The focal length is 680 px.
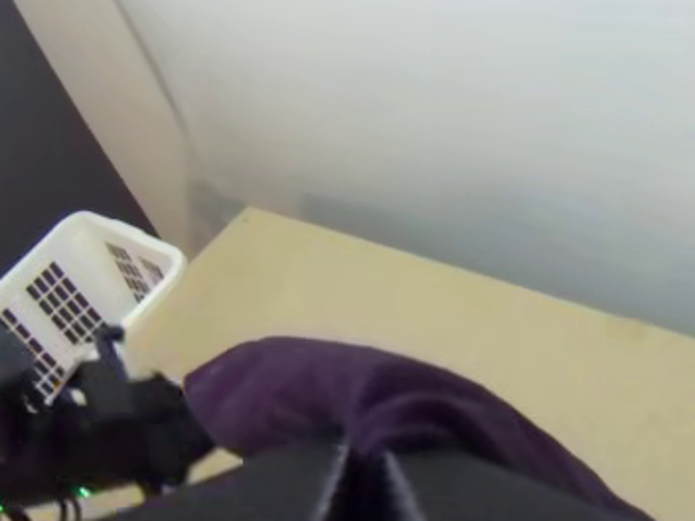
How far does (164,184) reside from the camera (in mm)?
1597

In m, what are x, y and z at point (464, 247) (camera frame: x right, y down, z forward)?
(0.167, -0.018, 0.958)

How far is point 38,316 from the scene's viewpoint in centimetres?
117.2

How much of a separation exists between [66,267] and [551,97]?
0.92 metres

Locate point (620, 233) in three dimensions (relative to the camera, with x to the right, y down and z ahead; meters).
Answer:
(0.314, -0.031, 0.736)

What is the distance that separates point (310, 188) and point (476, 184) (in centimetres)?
36.4

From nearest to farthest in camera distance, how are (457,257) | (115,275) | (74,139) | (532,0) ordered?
(532,0) → (457,257) → (115,275) → (74,139)

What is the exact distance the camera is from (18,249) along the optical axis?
5.474 ft

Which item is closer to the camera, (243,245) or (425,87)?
(425,87)

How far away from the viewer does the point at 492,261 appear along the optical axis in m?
0.94

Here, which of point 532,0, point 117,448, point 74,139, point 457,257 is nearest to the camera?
point 117,448

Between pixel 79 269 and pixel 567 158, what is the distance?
2.941 ft

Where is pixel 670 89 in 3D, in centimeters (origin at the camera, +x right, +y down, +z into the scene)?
(30.0, -16.0, 56.8)

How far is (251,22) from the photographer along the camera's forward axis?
0.92 m

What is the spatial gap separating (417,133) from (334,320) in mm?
267

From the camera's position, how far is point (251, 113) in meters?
1.10

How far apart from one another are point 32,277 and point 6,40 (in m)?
0.74

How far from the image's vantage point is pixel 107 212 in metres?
1.81

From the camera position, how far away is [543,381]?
61.7cm

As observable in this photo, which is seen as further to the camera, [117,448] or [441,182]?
[441,182]

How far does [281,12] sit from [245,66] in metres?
0.17

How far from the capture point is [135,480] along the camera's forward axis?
0.39 metres
